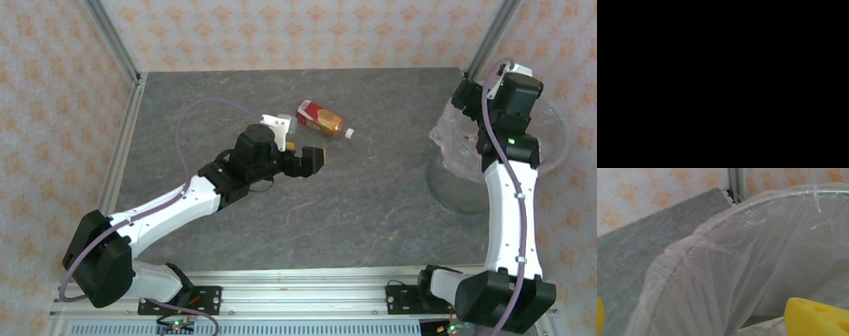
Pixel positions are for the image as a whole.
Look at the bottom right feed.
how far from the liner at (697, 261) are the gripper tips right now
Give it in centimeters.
9.1
